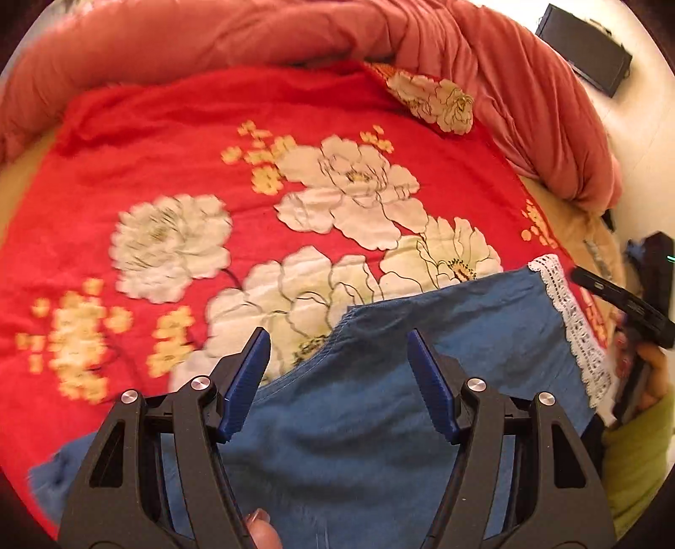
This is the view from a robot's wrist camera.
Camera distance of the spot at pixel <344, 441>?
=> Roughly 12.3 cm
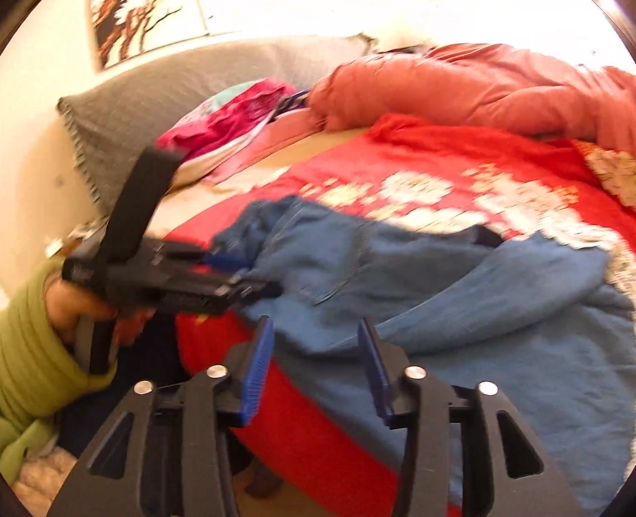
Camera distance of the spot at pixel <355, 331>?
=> Roughly 17.0 cm
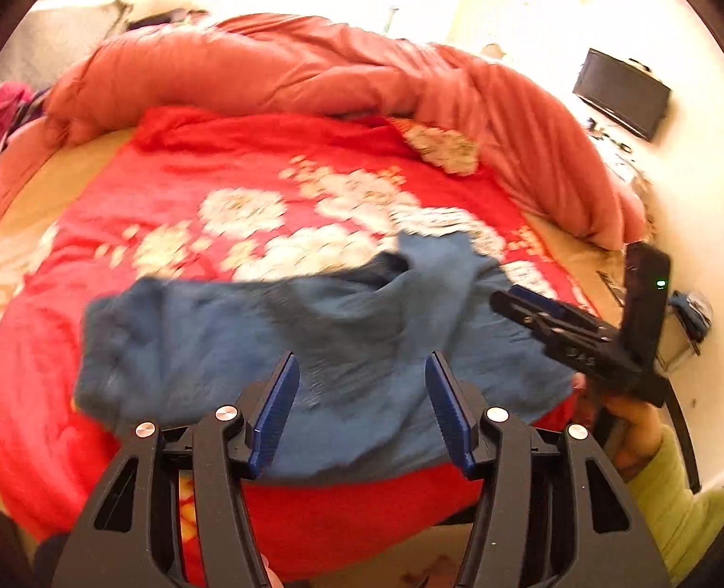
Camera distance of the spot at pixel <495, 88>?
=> Roughly 51.9 cm
